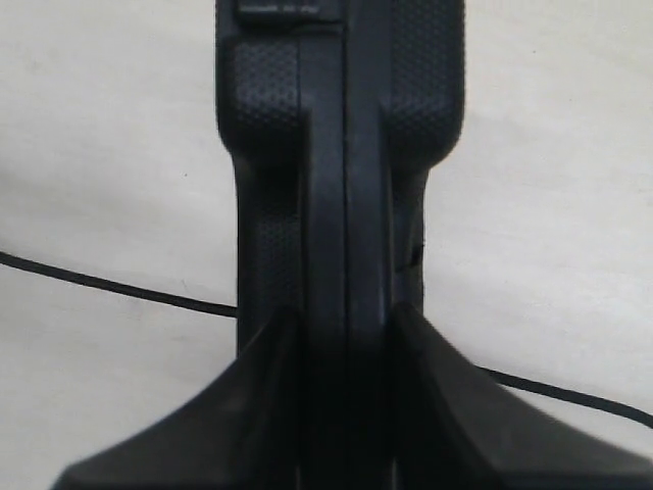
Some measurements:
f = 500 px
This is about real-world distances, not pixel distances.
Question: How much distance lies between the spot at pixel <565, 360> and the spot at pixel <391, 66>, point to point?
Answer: 26.5 cm or so.

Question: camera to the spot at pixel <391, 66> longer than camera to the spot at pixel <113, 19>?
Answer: No

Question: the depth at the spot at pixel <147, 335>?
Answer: Roughly 32.4 cm from the viewpoint.

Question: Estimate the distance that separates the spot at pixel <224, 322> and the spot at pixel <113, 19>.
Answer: It comes to 21.6 cm.

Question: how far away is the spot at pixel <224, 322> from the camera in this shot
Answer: That's 32.2 cm.

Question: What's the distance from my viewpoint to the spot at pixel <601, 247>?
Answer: Maybe 31.4 cm.

